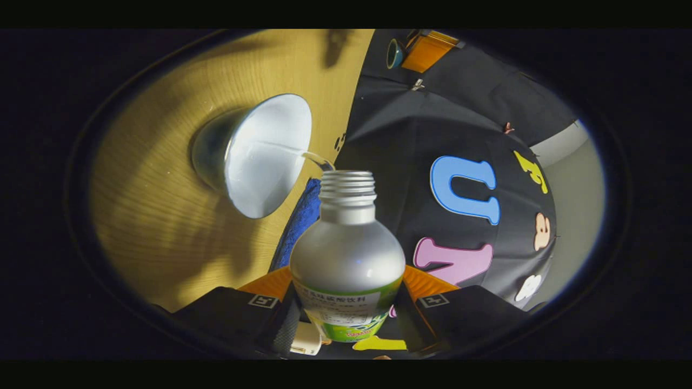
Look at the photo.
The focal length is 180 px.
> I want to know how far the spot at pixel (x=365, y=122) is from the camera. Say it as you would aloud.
Fifty-four centimetres
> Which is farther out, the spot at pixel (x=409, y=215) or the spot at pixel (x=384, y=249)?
The spot at pixel (x=409, y=215)
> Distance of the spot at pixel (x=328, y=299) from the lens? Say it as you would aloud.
Eight centimetres
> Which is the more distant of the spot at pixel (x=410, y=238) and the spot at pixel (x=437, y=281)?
The spot at pixel (x=410, y=238)
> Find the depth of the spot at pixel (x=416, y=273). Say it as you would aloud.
Eleven centimetres
